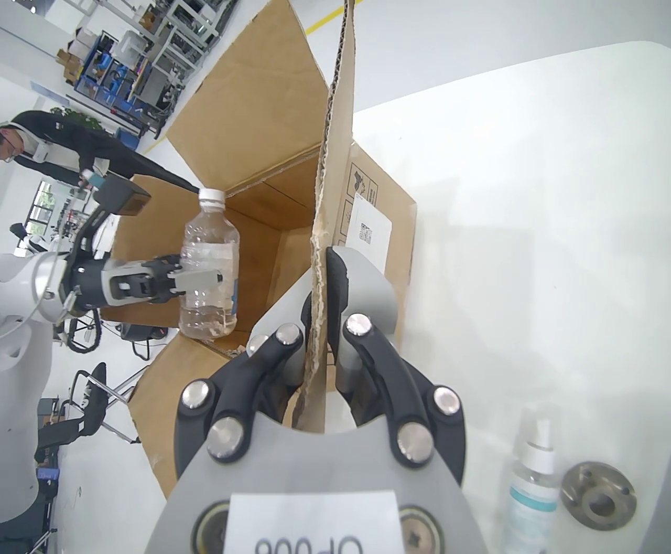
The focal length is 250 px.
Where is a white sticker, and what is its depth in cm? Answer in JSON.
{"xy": [348, 522], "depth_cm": 4.7}
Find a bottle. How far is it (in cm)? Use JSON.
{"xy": [208, 314], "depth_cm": 30.2}
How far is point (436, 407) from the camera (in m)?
0.07
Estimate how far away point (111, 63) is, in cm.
388.5
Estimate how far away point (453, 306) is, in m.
0.30
